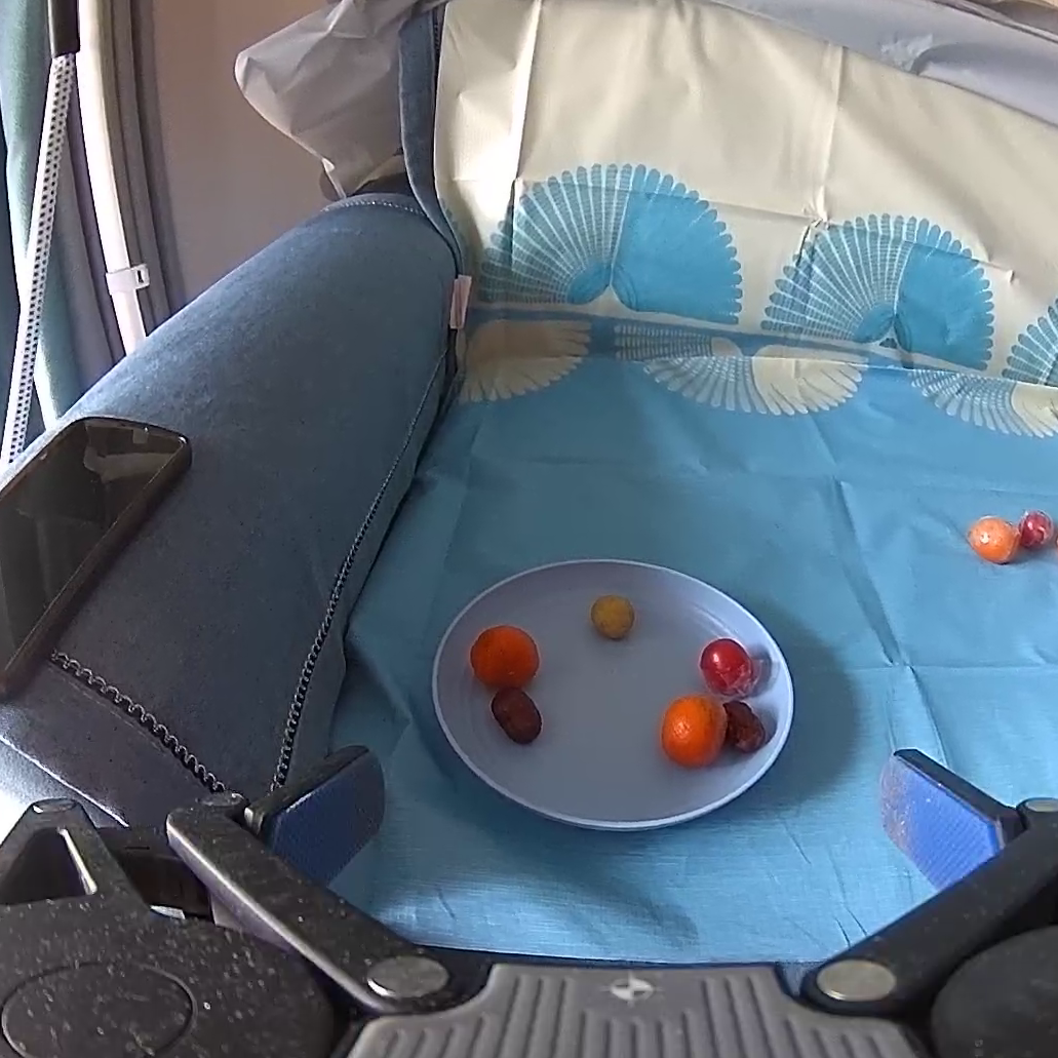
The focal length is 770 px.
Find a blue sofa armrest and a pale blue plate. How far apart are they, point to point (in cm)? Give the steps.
Blue sofa armrest: at (249, 461), depth ~ 35.2 cm
Pale blue plate: at (475, 748), depth ~ 37.5 cm
Difference in the image plane ~ 18.7 cm
Depth difference = 37.5 - 35.2 = 2.3 cm
Distance = sqrt(difference in the image plane**2 + depth difference**2) = sqrt(18.7**2 + 2.3**2) = 18.8 cm
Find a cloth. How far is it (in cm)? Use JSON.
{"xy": [968, 707], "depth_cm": 44.7}
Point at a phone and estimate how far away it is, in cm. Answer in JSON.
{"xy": [44, 553], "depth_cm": 23.9}
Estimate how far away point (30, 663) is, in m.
0.208
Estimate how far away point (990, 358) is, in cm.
78.6
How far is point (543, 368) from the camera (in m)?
0.746
